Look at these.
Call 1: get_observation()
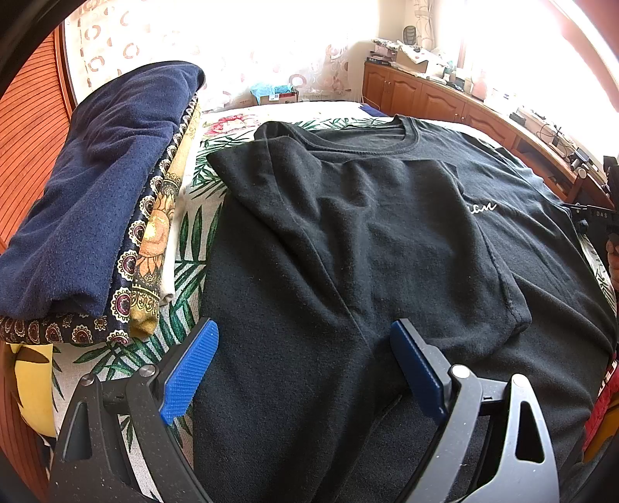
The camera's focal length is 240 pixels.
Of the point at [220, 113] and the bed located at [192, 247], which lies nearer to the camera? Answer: The bed located at [192, 247], by the look of it.
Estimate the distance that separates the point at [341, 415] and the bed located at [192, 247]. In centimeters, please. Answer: Just about 13.5 centimetres.
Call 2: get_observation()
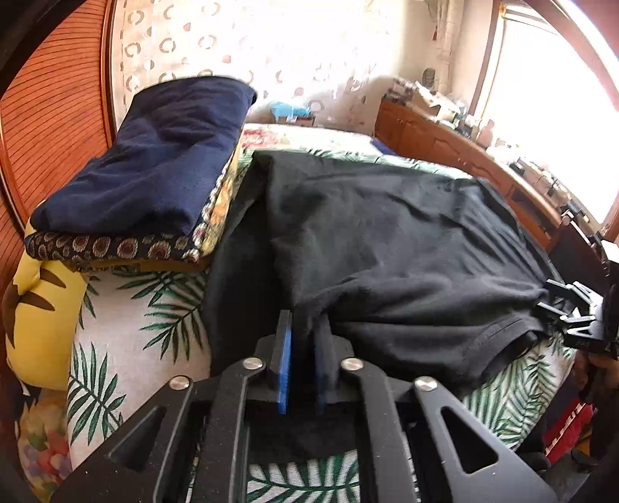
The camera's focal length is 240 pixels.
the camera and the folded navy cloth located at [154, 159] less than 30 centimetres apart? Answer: yep
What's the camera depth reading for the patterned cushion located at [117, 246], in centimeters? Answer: I'd estimate 11.9 centimetres.
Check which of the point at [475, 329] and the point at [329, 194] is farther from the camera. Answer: The point at [329, 194], by depth.
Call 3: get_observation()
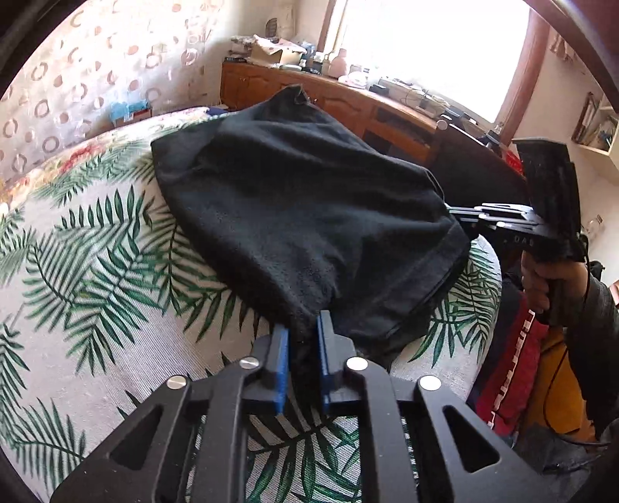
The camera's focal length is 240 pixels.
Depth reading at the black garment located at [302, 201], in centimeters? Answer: Maybe 17.2 centimetres.
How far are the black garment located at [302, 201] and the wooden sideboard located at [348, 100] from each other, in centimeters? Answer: My estimate is 125.7 centimetres.
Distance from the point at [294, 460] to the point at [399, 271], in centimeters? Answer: Looks like 12.9 centimetres.
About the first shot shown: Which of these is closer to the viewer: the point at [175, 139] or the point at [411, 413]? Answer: The point at [411, 413] is closer.
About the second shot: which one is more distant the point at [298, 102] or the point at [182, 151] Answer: I think the point at [298, 102].
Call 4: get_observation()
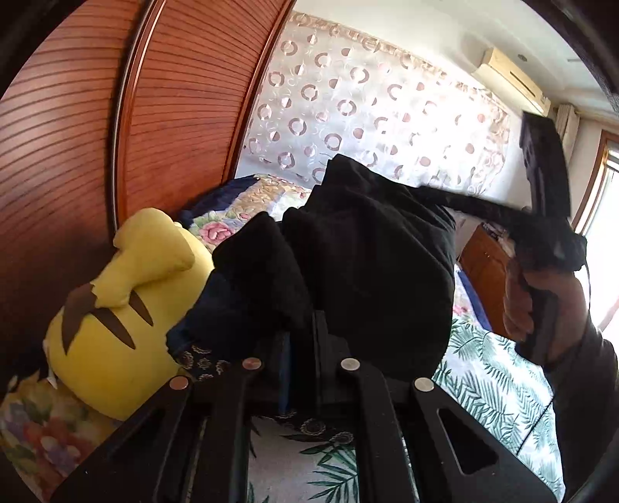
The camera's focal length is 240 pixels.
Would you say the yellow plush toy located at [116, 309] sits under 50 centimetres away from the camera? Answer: yep
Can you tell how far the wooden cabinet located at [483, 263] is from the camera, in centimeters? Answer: The depth is 162.2 centimetres.
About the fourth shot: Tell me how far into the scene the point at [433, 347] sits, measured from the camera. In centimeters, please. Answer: Approximately 13.5 centimetres.
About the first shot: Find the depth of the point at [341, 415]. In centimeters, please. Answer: It's roughly 8.8 centimetres from the lens.
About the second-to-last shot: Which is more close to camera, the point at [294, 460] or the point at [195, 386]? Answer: The point at [195, 386] is in front.
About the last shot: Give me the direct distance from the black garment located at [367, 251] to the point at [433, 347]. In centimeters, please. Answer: That's roughly 8.1 centimetres.
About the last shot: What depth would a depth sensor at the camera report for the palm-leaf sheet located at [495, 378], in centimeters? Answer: It's 25.3 centimetres away.
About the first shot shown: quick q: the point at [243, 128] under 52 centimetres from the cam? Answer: nope
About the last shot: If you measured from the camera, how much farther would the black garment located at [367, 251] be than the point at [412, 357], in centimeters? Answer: Around 3.0 centimetres, I think.
